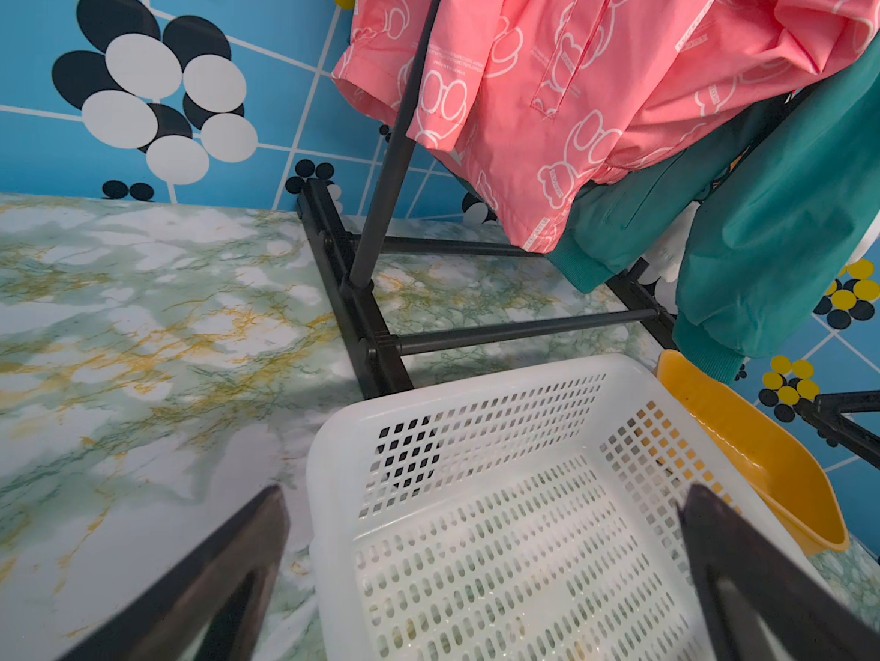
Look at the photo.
Forward gap along the gripper's pointing direction between gripper tips and the white basket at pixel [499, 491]?
18.5 centimeters
Sideways move to line up with the white basket, please.
2.1 centimeters right
